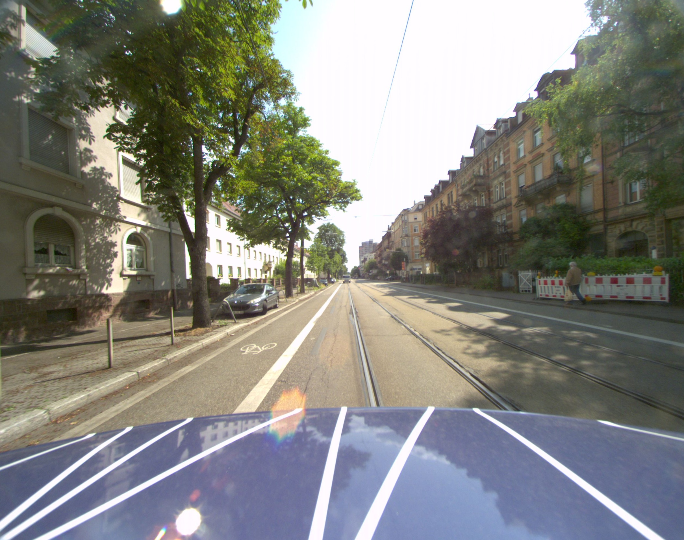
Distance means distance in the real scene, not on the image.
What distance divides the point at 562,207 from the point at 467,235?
23.0 ft

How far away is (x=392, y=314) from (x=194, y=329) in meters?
7.26

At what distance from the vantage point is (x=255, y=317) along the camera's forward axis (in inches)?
474

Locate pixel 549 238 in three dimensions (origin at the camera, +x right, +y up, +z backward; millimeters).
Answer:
(17381, 2643, -21426)

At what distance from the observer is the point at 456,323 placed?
8200 millimetres

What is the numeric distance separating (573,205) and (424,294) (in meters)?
12.4

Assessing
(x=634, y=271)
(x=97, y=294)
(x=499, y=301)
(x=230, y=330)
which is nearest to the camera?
(x=230, y=330)

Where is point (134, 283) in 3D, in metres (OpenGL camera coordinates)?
(-8.54, -0.58, -10.66)

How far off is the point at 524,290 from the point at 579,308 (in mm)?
6940

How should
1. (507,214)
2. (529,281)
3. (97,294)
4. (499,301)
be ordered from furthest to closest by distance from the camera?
(507,214)
(529,281)
(499,301)
(97,294)

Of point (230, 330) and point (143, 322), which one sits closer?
point (230, 330)

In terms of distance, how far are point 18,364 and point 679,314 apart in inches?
686

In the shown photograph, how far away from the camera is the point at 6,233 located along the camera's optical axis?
6784mm

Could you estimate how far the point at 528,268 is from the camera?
62.9ft

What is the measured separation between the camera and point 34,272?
7.47m

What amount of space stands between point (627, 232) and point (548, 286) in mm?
9022

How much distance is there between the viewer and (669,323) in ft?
22.5

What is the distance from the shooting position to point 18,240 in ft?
23.0

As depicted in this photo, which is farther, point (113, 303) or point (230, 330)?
point (113, 303)

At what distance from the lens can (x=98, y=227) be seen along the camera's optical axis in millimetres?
9304

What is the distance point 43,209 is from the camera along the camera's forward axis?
765cm

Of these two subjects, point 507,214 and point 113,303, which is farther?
point 507,214

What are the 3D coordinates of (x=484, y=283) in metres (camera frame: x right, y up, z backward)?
(12.02, -1.20, -21.43)
